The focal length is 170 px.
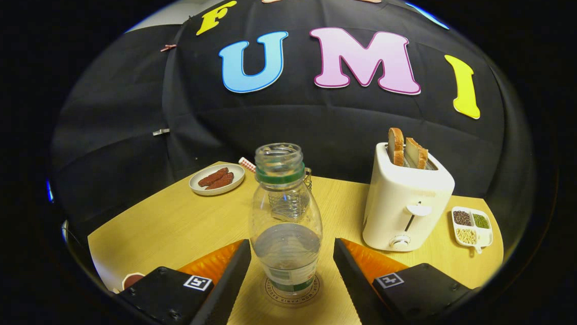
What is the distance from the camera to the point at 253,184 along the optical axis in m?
0.495

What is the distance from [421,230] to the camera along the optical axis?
16.7 cm

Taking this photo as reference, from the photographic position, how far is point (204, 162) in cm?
85.5

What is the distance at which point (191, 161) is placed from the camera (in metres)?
0.897

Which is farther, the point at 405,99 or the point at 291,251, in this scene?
the point at 405,99

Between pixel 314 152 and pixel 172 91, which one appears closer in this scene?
pixel 314 152

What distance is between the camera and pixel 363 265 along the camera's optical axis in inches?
3.25

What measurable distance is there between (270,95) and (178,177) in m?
0.819

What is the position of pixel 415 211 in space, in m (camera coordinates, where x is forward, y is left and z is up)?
(0.155, -0.158, -0.067)

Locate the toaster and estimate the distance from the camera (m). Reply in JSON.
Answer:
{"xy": [406, 204], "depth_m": 0.167}

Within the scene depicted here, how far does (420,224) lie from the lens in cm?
16.5

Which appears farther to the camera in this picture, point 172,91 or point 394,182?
point 172,91

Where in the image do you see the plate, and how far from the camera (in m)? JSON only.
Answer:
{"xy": [216, 179], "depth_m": 0.513}

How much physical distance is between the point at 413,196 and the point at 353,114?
365 mm

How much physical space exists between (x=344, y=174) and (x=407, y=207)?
371 millimetres

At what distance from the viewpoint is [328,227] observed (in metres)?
0.293

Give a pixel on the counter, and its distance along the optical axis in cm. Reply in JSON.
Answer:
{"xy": [166, 225], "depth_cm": 31.7}

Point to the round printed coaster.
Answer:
(292, 300)

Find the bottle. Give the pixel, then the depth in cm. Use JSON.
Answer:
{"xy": [285, 225], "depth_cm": 10.2}

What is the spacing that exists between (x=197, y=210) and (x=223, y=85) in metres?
0.584

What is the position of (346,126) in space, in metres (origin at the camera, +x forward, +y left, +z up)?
(0.477, -0.176, 0.129)

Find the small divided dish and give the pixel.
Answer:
(472, 227)

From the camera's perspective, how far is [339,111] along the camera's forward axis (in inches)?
18.50
